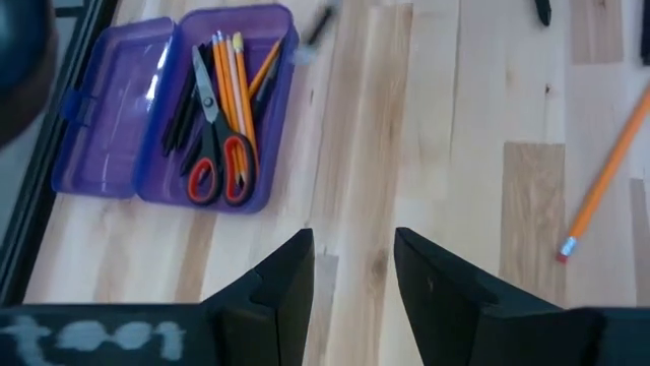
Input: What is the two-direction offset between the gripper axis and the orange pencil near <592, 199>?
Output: 19.6 centimeters right, then 4.1 centimeters down
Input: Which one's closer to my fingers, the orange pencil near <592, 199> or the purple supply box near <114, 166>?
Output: The orange pencil
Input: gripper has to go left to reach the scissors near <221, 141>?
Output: Yes
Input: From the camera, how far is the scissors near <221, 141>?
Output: 31.8 centimeters
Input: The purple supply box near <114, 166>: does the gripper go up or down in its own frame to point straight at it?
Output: Down
